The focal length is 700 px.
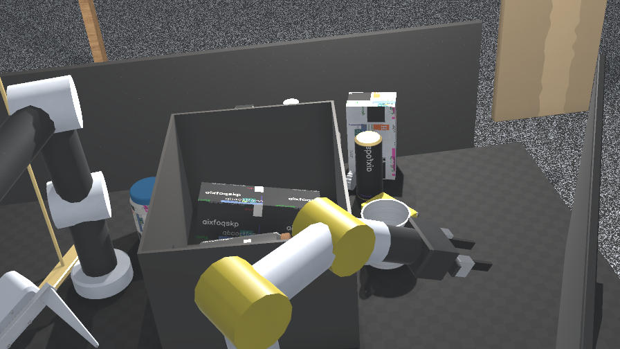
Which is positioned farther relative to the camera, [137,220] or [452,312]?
[137,220]

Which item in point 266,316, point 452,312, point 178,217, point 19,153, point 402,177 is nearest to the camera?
point 266,316

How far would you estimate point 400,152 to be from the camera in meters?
1.919

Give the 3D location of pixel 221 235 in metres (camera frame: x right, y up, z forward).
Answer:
(-0.147, -0.101, 1.163)

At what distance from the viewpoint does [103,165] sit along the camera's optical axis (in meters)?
1.832

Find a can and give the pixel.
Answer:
(369, 165)

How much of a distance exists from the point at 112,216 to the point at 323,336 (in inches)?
22.39

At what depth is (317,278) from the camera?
3.297ft

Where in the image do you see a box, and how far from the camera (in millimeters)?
(374, 120), 1386 millimeters

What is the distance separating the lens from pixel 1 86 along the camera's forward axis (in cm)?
107.9

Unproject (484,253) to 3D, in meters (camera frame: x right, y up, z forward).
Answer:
(0.309, -0.140, 1.247)

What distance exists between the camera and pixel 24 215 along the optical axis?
1.444 metres

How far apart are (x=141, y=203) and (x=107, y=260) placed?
0.392 feet

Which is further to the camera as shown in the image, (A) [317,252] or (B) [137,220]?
(B) [137,220]

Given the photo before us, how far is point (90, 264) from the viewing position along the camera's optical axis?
119.7 cm

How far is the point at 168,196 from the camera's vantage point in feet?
3.884

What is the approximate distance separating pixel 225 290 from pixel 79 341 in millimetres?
532

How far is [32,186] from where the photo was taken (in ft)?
6.041

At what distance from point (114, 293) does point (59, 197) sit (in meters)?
0.207
